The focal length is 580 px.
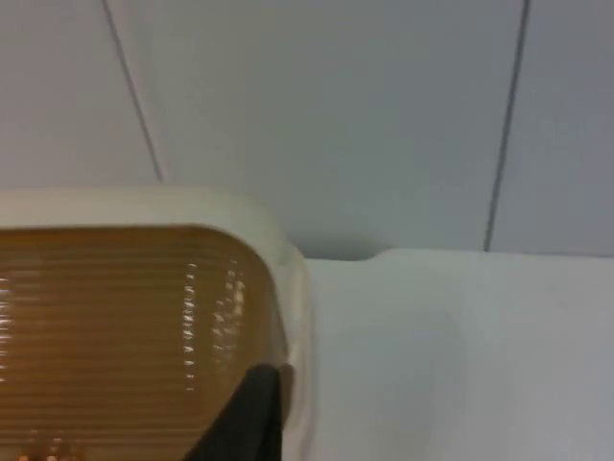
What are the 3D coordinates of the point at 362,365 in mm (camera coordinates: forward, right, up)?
(607, 58, -123)

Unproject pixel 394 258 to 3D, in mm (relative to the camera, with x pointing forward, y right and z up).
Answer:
(728, 111, -14)

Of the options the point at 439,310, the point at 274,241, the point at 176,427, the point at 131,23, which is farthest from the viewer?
the point at 439,310

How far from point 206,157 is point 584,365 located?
465mm

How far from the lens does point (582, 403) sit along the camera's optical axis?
1.835ft

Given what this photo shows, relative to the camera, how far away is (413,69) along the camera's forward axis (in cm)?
57.8

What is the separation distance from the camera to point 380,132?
2.072 feet

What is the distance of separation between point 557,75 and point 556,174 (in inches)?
4.68

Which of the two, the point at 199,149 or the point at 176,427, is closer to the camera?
the point at 176,427

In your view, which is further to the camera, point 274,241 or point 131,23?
point 131,23

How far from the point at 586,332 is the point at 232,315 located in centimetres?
41.6

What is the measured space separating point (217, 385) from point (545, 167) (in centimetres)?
43.7

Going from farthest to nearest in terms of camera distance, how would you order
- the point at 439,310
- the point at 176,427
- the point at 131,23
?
the point at 439,310
the point at 131,23
the point at 176,427

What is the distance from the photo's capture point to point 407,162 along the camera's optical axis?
65.5 centimetres

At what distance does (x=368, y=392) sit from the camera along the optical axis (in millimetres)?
582

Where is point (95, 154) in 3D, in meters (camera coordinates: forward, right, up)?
(0.707, -0.253, 0.112)

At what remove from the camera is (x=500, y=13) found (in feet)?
1.74

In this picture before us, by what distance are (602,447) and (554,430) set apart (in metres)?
0.04

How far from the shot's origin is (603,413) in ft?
1.80

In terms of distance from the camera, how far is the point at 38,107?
26.44 inches

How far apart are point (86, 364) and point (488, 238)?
49.5 centimetres

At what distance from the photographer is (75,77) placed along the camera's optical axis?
63.6 centimetres
